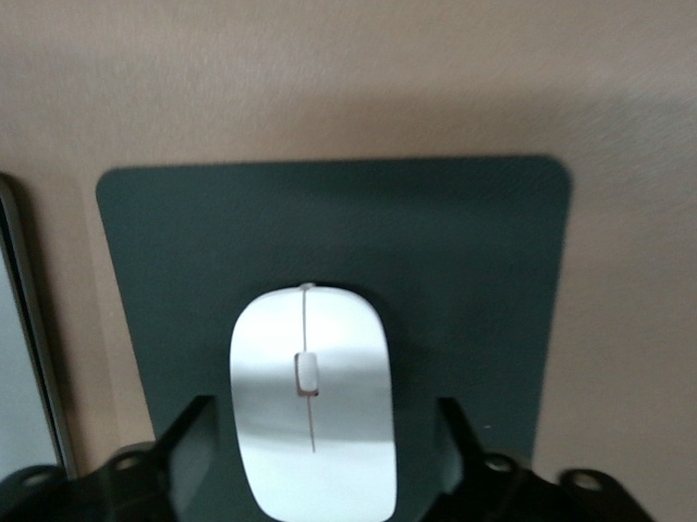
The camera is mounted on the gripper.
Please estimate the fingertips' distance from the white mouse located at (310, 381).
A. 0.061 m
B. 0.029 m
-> B. 0.029 m
